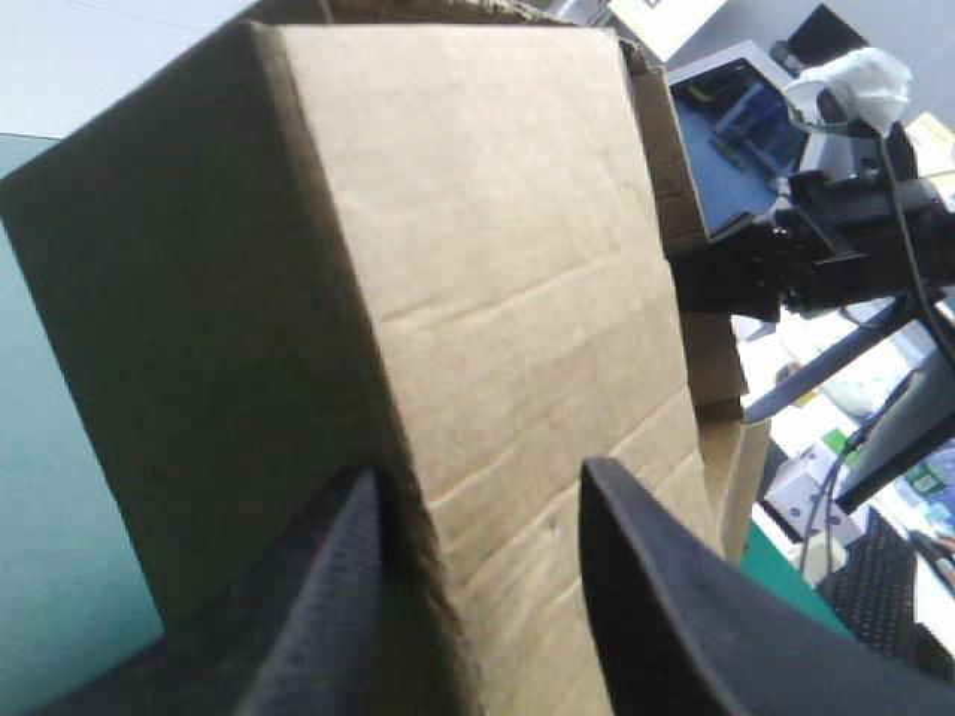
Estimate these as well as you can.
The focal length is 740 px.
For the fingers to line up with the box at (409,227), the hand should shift 1.2 cm left.
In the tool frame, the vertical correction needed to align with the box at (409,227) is 4.3 cm up.
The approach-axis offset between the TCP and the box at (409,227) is 2.0 cm.
